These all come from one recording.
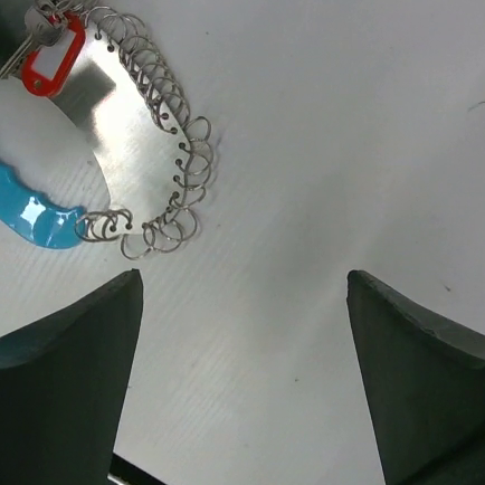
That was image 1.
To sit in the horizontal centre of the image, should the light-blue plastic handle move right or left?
right
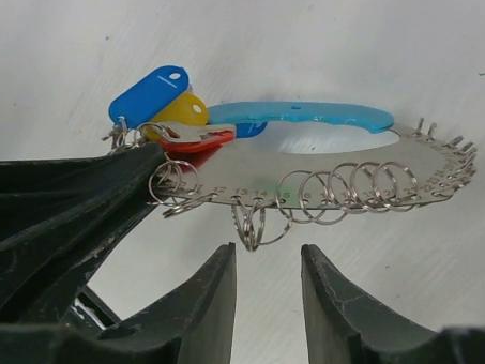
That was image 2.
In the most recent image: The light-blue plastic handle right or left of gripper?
right
